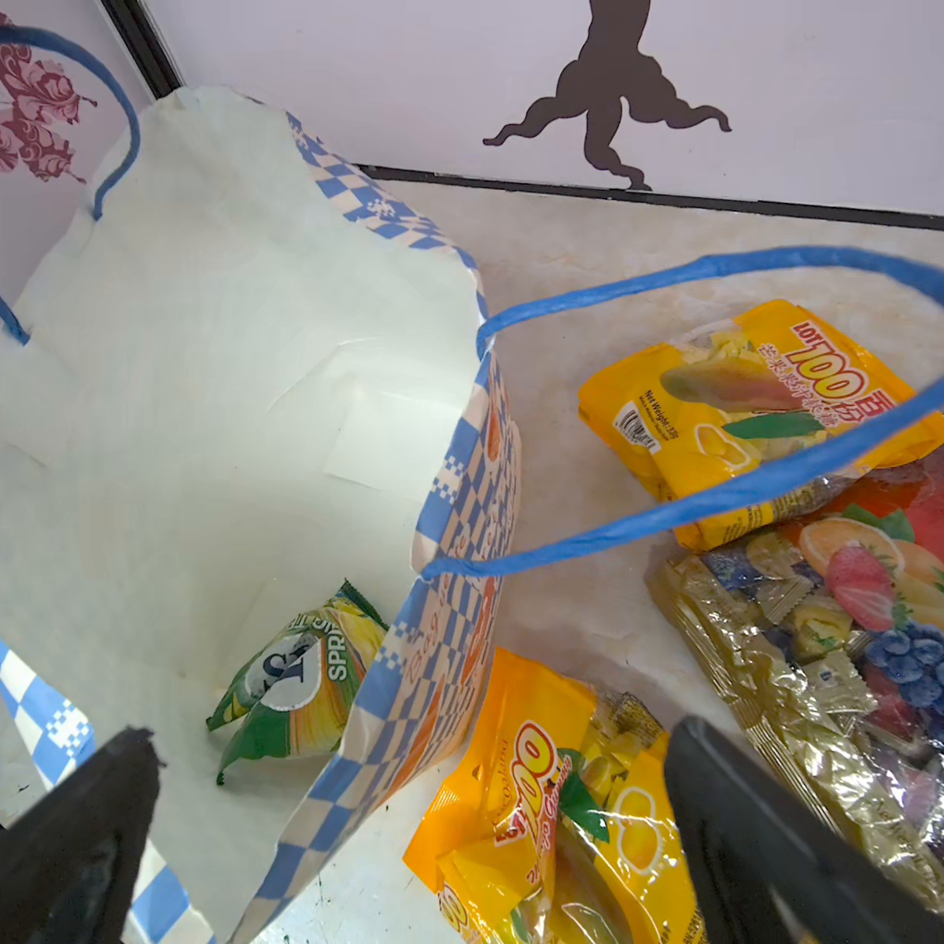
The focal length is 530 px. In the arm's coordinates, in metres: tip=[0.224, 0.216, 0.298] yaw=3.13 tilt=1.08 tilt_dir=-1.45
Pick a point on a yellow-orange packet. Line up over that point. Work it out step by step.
Yellow-orange packet: at (543, 850)
Where the gripper would land: (509, 806)
Offset right in the image ≈ 0.016 m
Offset up in the image ≈ -0.018 m
Image right, in the arm's axes = (cos(yaw), sin(yaw)) = (cos(3.13), sin(3.13)) = (-1.000, 0.012)
Image up, in the arm's axes = (-sin(yaw), cos(yaw)) = (-0.012, -1.000)
Move = offset right × image right + offset up × image up = 0.016 × (-1.000, 0.012) + (-0.018) × (-0.012, -1.000) = (-0.016, 0.018) m
Target = tip + move = (0.224, 0.216) + (-0.016, 0.018) = (0.208, 0.234) m
Length of the move = √((-0.016)² + 0.018²) = 0.024 m
Lined up before moving (within 0.02 m)? 0.024 ≥ 0.02, so no
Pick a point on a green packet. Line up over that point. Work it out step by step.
Green packet: at (292, 693)
Where the gripper would land: (509, 806)
Offset right in the image ≈ -0.104 m
Offset up in the image ≈ 0.048 m
Image right, in the arm's axes = (cos(yaw), sin(yaw)) = (cos(3.13), sin(3.13)) = (-1.000, 0.012)
Image up, in the arm's axes = (-sin(yaw), cos(yaw)) = (-0.012, -1.000)
Move = offset right × image right + offset up × image up = -0.104 × (-1.000, 0.012) + 0.048 × (-0.012, -1.000) = (0.103, -0.049) m
Target = tip + move = (0.224, 0.216) + (0.103, -0.049) = (0.327, 0.167) m
Length of the move = √(0.103² + (-0.049)²) = 0.114 m
Lined up before moving (within 0.02 m)? 0.114 ≥ 0.02, so no
